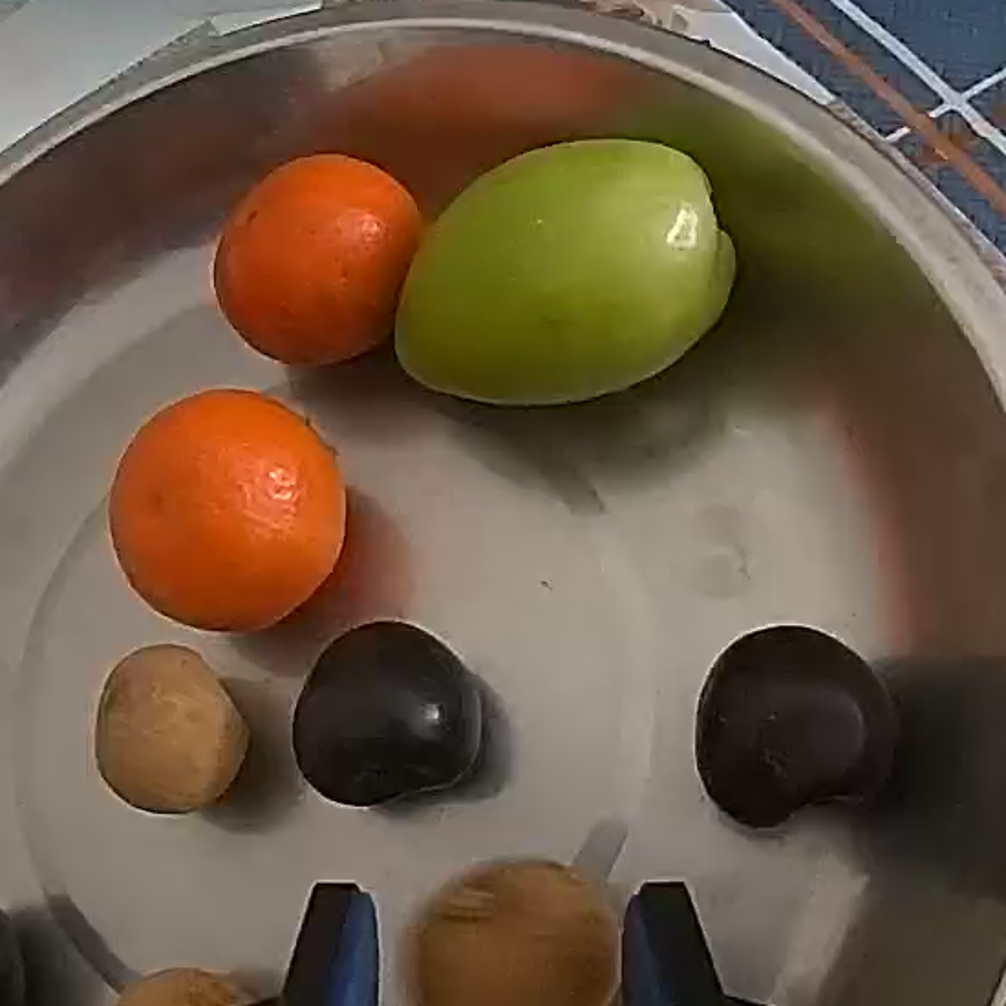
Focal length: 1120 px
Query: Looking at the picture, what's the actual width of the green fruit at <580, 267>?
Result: about 1.9 inches
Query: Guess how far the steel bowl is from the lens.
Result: about 6.1 inches
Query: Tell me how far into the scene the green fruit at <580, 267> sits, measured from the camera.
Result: about 5.9 inches
